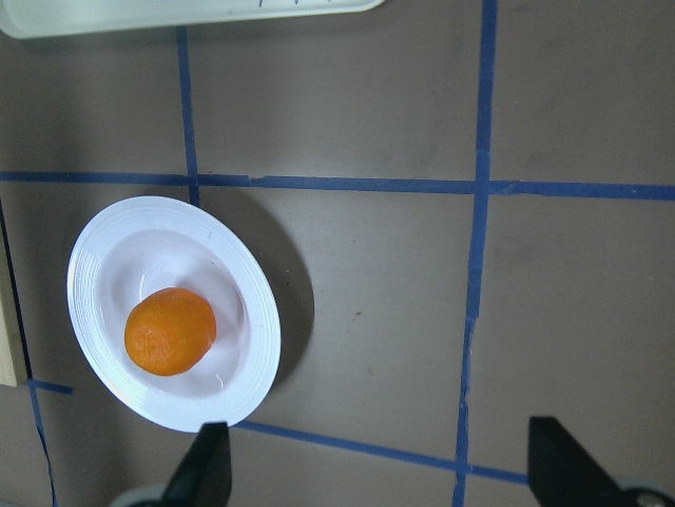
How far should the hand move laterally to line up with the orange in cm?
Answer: 14.9 centimeters left.
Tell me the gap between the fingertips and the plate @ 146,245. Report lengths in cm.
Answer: Approx. 34.4 centimeters.
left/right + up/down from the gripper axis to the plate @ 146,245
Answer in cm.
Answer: 18.7 centimeters left; 3.3 centimeters up.
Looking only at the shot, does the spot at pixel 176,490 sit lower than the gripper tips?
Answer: Yes.
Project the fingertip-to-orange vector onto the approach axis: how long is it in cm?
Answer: Approx. 23.3 centimeters.
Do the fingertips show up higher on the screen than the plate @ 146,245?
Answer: No.
